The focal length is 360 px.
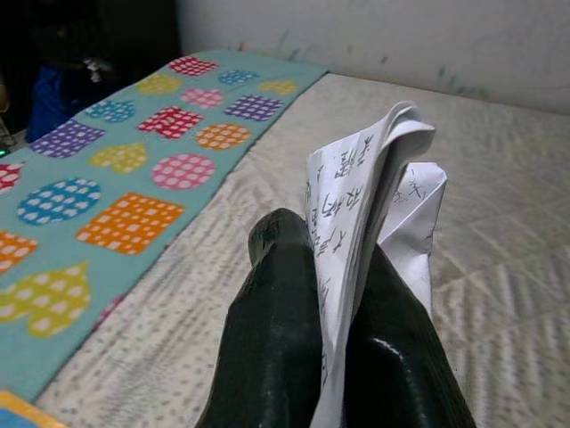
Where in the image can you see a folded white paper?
(365, 177)

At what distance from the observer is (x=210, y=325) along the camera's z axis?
1.553 feet

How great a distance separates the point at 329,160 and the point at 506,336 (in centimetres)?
50.9

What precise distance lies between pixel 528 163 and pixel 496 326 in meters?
0.512

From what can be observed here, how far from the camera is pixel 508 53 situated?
1041 millimetres

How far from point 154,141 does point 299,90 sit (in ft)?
1.550

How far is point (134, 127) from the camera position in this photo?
87.6 cm

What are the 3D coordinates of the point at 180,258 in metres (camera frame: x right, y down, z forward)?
(-0.166, 0.073, 0.565)

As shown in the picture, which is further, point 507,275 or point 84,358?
point 507,275

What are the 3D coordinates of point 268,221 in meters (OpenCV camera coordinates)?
(-0.005, 0.003, 0.095)

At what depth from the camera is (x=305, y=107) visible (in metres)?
1.009

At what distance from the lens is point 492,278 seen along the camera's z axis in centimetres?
55.7

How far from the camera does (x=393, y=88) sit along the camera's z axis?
1141mm

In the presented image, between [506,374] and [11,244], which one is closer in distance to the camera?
[506,374]

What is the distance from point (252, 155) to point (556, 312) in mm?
606

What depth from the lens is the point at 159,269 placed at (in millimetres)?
546

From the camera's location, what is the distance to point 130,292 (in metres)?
0.513

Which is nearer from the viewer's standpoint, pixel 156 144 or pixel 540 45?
pixel 156 144
